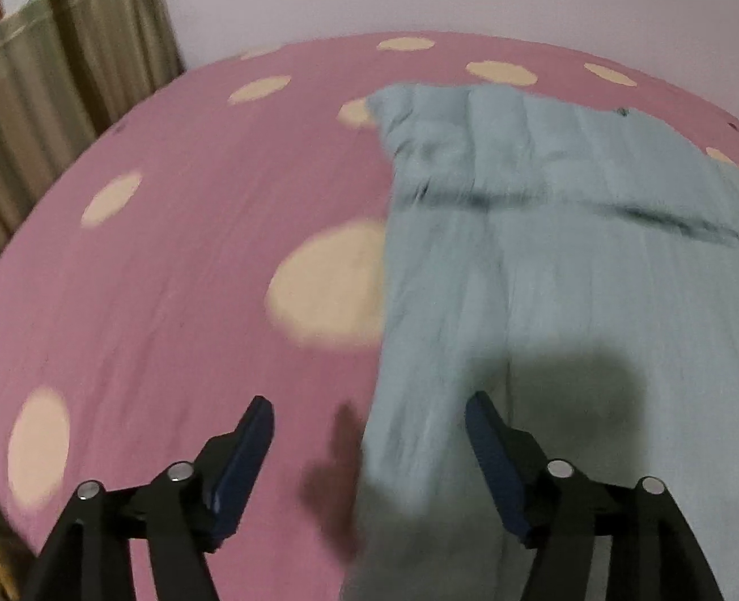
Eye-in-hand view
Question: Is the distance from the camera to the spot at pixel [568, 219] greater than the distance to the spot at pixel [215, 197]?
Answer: no

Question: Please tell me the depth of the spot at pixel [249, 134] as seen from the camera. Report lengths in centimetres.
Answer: 36.6 cm

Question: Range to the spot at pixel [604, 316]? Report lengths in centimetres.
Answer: 15.4 cm

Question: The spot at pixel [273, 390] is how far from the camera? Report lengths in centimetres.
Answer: 17.3 cm

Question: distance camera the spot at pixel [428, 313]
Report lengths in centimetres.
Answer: 16.7 cm

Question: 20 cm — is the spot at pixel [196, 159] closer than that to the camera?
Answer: no

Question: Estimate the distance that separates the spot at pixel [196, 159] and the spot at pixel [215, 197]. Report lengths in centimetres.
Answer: 11.2 cm

